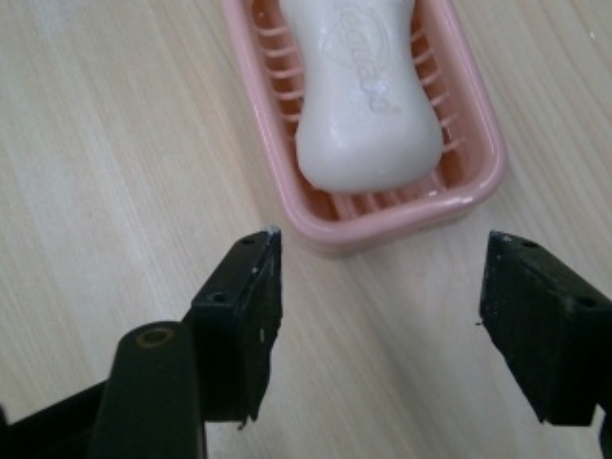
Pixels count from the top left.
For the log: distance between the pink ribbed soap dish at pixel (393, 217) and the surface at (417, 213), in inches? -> 0.4 in.
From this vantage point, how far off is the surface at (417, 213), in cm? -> 14.4 cm.
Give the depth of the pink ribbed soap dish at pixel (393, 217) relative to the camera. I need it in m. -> 0.144 m.
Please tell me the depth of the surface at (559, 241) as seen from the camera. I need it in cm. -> 17.2 cm.
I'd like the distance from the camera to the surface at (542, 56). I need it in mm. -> 183 mm.
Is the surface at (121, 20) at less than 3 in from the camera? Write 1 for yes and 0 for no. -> 0
